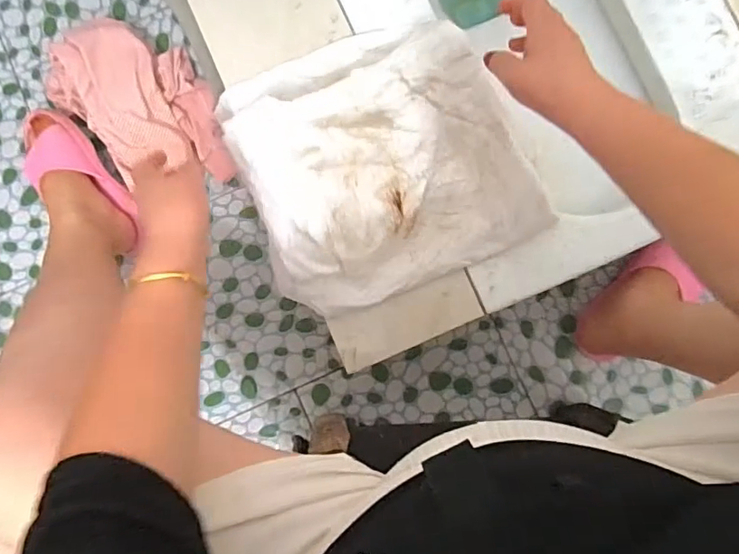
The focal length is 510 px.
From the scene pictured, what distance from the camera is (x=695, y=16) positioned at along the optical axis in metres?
0.616

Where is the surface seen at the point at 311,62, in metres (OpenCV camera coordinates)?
(-0.074, -0.272, 0.631)

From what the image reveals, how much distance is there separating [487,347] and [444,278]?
0.592 ft

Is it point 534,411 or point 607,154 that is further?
point 534,411

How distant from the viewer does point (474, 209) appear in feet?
1.987

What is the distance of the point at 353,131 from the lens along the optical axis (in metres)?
0.539

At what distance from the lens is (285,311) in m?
0.767

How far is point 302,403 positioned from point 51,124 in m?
0.529

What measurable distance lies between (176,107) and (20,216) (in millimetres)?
292

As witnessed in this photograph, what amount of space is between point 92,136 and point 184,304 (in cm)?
49.5

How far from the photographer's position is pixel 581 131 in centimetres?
37.2

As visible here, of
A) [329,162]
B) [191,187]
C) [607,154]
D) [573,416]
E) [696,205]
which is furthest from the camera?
[573,416]

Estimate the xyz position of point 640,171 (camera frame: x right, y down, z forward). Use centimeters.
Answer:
(18.7, -7.3, 34.7)

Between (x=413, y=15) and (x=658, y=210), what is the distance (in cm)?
43.8

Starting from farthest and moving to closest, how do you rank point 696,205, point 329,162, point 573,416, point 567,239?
point 573,416 > point 567,239 > point 329,162 > point 696,205

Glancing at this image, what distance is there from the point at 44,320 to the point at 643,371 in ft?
2.471

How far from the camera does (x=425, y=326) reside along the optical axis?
648mm

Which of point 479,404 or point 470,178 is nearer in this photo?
point 470,178

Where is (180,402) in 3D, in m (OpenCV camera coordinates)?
(-0.130, 0.085, 0.364)

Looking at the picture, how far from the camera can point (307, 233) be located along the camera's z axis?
0.557m

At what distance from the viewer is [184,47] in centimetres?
75.3

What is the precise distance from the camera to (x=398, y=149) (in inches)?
21.63

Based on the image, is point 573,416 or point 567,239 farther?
point 573,416
